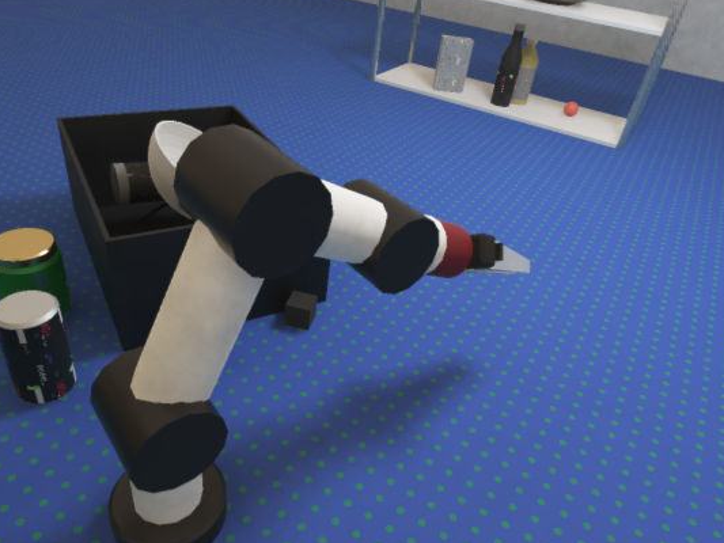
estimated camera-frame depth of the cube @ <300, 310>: 79.8 centimeters
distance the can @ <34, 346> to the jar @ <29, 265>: 15.3 centimeters
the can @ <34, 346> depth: 59.8 centimeters
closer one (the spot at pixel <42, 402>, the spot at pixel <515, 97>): The spot at pixel <42, 402>
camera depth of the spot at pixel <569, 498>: 63.5 centimeters
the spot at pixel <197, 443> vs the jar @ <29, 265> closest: The spot at pixel <197, 443>
